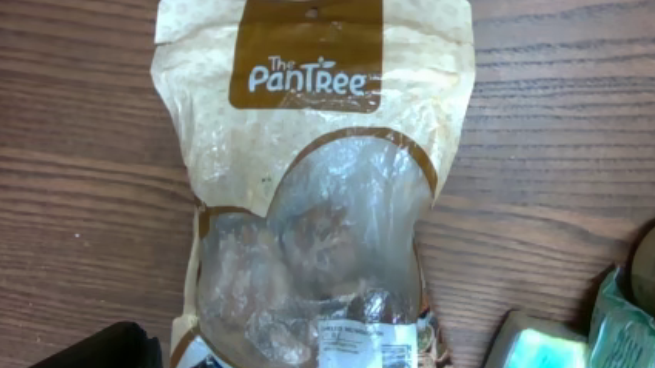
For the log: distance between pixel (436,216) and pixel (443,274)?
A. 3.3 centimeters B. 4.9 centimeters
A
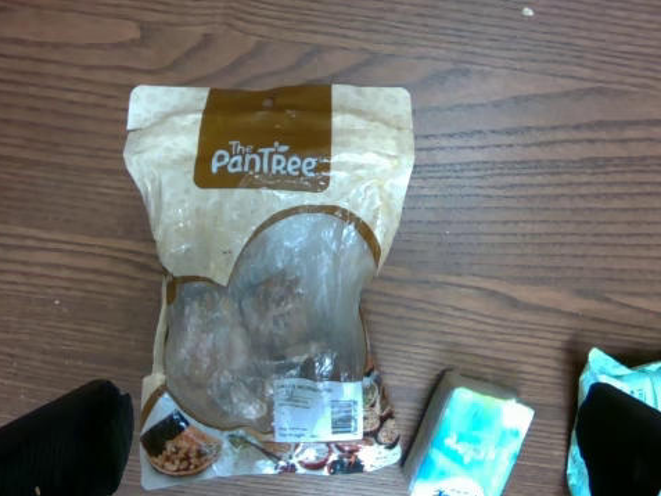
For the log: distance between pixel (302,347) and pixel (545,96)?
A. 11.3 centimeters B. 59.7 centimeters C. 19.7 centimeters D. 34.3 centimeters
C
